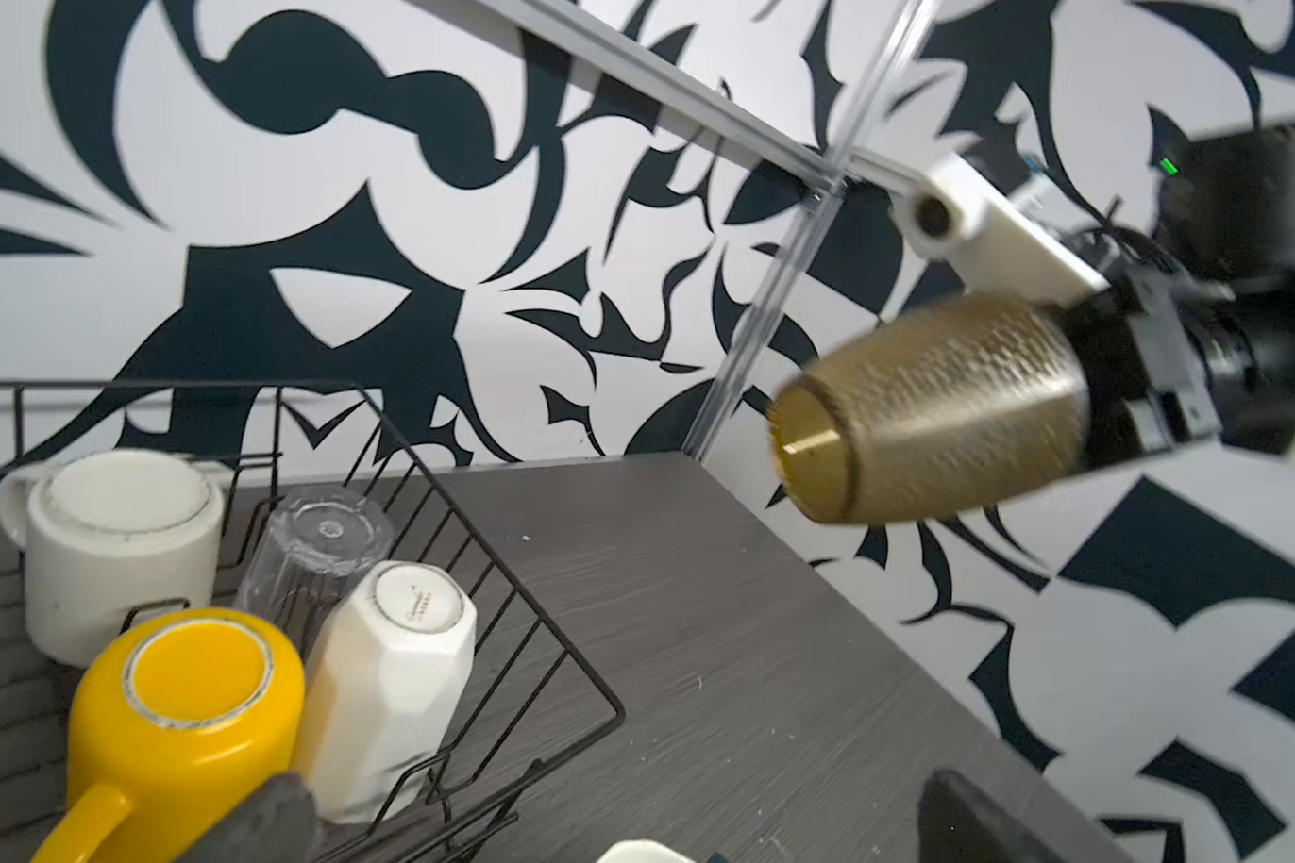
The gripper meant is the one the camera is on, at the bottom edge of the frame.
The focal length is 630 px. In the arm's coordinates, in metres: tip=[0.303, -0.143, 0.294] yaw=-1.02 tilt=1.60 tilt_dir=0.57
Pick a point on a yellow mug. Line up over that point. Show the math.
Yellow mug: pixel (185, 713)
Where the gripper would land: below the image
Offset right in the image ≈ -0.103 m
Offset up in the image ≈ 0.104 m
Image right, in the arm's axes = (cos(yaw), sin(yaw)) = (cos(-1.02), sin(-1.02)) = (0.523, -0.852)
Image up, in the arm's axes = (-sin(yaw), cos(yaw)) = (0.852, 0.523)
Move = offset right × image right + offset up × image up = -0.103 × (0.523, -0.852) + 0.104 × (0.852, 0.523) = (0.035, 0.142) m
New position = tip + move = (0.303, -0.143) + (0.035, 0.142) = (0.338, -0.001) m
Length of the move = √(0.035² + 0.142²) = 0.146 m
Lined up already (within 0.02 m)? 0.146 ≥ 0.02, so no
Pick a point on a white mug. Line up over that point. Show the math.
White mug: pixel (109, 520)
Where the gripper would land: below the image
Offset right in the image ≈ -0.192 m
Offset up in the image ≈ 0.200 m
Image right, in the arm's axes = (cos(yaw), sin(yaw)) = (cos(-1.02), sin(-1.02)) = (0.523, -0.852)
Image up, in the arm's axes = (-sin(yaw), cos(yaw)) = (0.852, 0.523)
Move = offset right × image right + offset up × image up = -0.192 × (0.523, -0.852) + 0.200 × (0.852, 0.523) = (0.070, 0.268) m
New position = tip + move = (0.303, -0.143) + (0.070, 0.268) = (0.373, 0.125) m
Length of the move = √(0.070² + 0.268²) = 0.277 m
Lined up already (within 0.02 m)? 0.277 ≥ 0.02, so no
